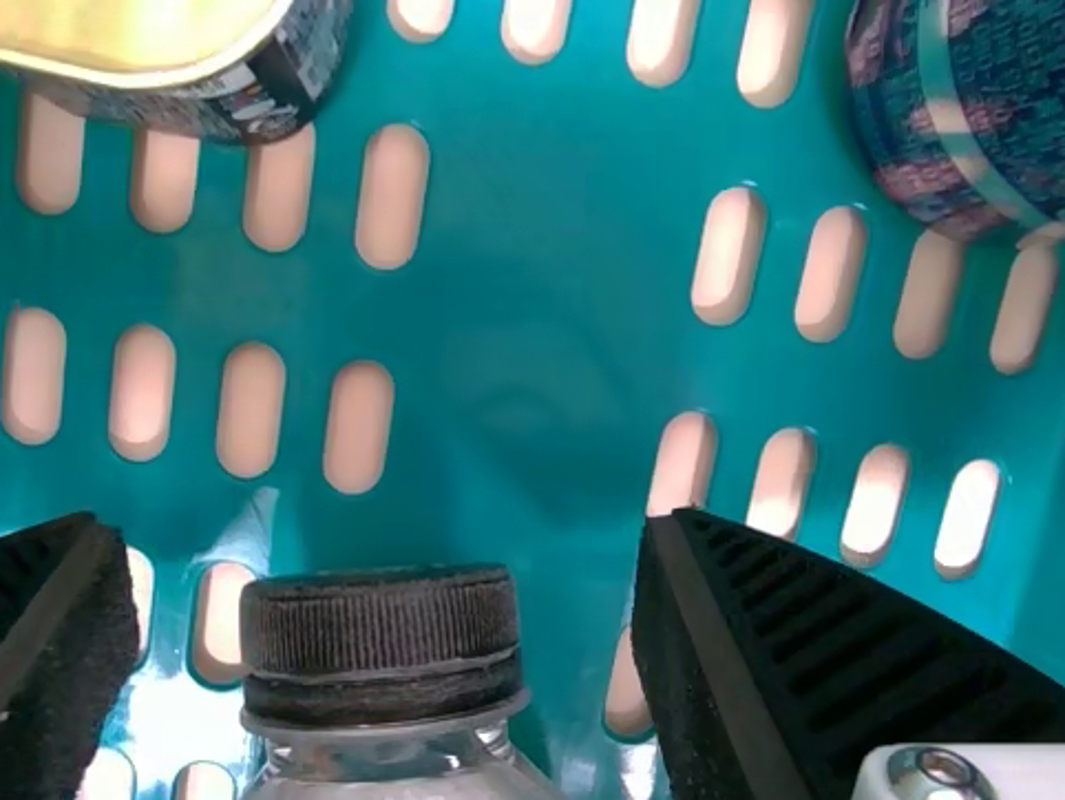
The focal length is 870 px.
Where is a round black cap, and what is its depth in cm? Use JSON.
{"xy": [392, 644], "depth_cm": 10.5}
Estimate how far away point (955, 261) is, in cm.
14.4
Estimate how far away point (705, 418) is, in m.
0.15
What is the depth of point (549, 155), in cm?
13.7
